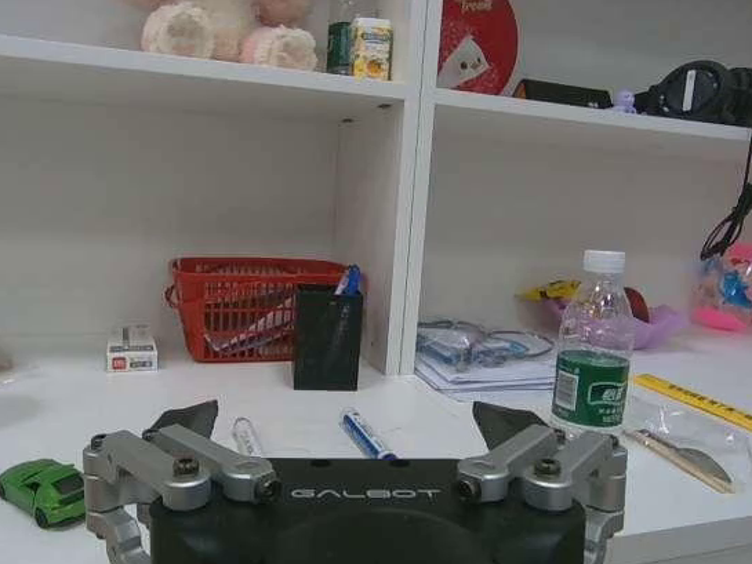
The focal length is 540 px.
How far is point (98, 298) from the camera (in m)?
0.777
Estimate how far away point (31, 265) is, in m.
0.745
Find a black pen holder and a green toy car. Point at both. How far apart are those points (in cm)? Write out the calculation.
Black pen holder: pixel (329, 319), depth ~ 58.6 cm
Green toy car: pixel (43, 487), depth ~ 33.5 cm
Difference across the image ~ 20.4 cm
Depth difference = 58.6 - 33.5 = 25.1 cm
Total distance = sqrt(difference across the image**2 + depth difference**2) = sqrt(20.4**2 + 25.1**2) = 32.3 cm
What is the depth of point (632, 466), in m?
0.452
